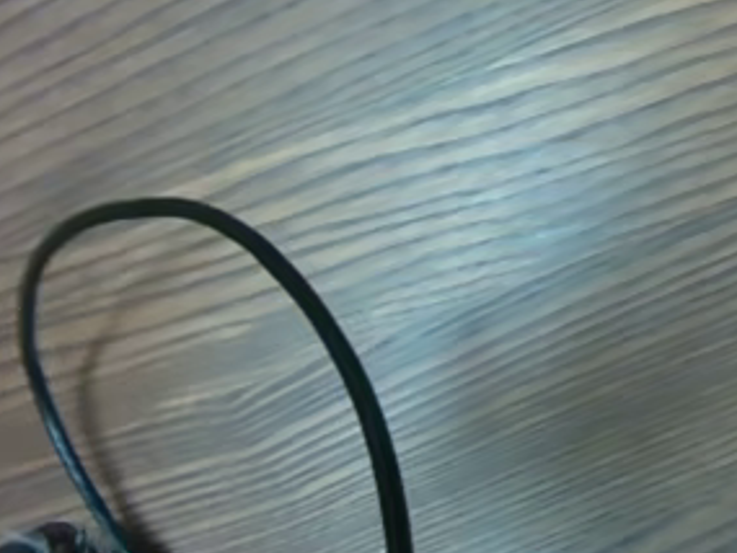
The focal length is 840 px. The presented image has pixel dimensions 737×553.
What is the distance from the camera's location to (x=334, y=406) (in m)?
0.293

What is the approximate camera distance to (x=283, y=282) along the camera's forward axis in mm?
296

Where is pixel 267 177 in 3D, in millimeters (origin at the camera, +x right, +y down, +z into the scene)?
(-32, -34, 297)

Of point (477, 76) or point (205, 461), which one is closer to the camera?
point (477, 76)

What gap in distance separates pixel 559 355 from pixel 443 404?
43 mm

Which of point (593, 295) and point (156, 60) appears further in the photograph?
point (156, 60)

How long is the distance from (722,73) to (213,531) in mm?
233

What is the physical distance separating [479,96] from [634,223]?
2.67 inches

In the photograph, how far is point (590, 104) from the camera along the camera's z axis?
0.900ft

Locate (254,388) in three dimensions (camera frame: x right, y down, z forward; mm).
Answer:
(-37, 38, 299)

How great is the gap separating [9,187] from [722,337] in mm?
249

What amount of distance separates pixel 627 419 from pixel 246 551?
137 mm

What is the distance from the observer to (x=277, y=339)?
0.975 ft

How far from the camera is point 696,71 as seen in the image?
26.7cm

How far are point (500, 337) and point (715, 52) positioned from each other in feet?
0.396

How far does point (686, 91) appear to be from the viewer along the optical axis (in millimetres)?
268

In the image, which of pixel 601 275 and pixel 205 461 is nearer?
pixel 601 275

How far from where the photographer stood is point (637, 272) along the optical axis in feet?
0.892

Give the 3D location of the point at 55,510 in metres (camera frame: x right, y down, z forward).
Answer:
(-0.104, 0.080, 0.314)

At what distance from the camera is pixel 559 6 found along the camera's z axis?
276mm

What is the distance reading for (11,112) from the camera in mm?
315
